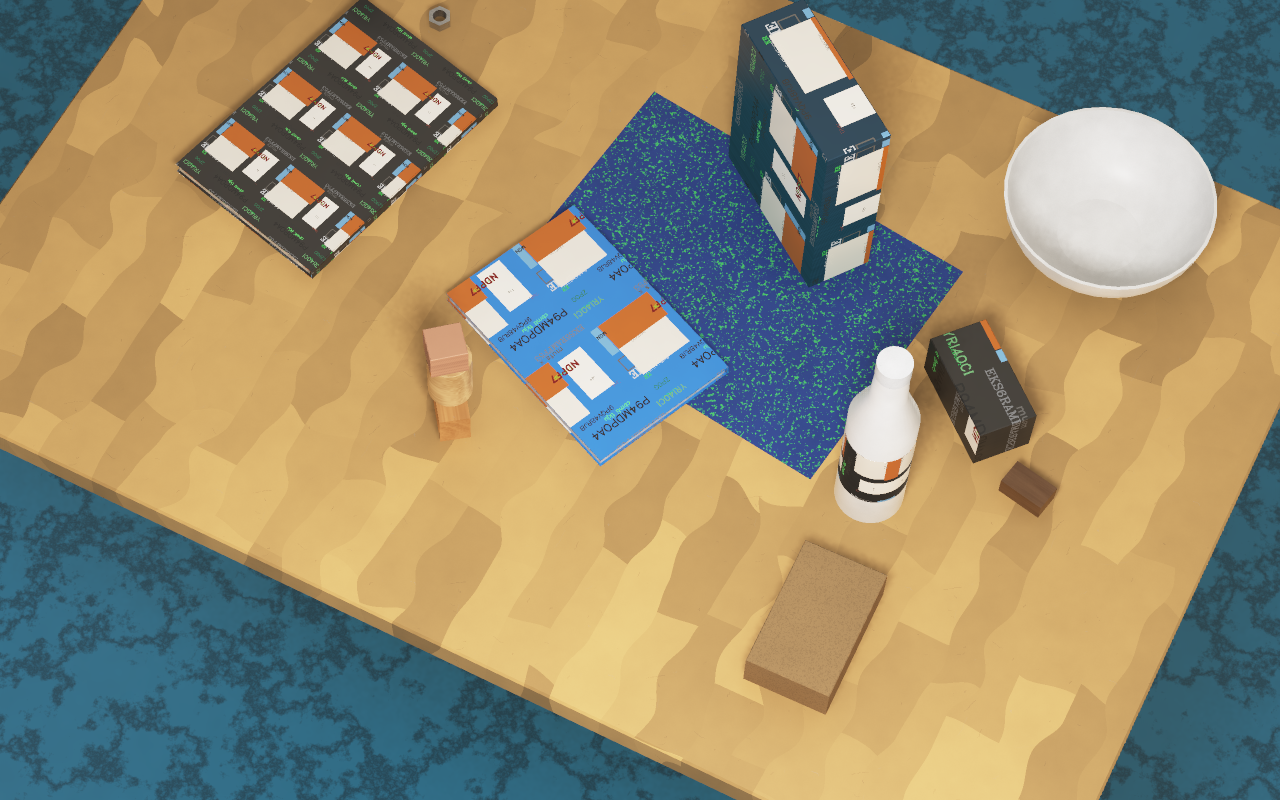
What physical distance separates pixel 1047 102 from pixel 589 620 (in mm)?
1457

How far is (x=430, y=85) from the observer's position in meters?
2.978

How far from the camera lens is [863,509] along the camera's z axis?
9.107 feet

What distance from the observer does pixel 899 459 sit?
8.854 ft

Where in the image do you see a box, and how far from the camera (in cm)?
(807, 142), 274.5 cm

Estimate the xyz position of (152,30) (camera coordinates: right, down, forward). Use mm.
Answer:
(-448, -340, 3012)

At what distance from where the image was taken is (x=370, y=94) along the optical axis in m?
2.971

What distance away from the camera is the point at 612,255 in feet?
9.514

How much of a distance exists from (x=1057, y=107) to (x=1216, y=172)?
20.7 cm

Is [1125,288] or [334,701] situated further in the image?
[334,701]

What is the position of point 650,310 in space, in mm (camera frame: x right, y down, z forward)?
(9, -79, 2875)

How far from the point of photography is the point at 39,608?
3.633 m

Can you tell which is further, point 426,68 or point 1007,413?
point 426,68

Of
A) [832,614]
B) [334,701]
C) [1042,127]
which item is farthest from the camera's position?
[334,701]

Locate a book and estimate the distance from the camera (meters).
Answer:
[587, 334], 2.862 meters

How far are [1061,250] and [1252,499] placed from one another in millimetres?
911

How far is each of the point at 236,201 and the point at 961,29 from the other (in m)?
1.377

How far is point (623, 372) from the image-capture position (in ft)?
9.334

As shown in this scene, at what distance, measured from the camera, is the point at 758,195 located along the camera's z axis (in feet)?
9.610
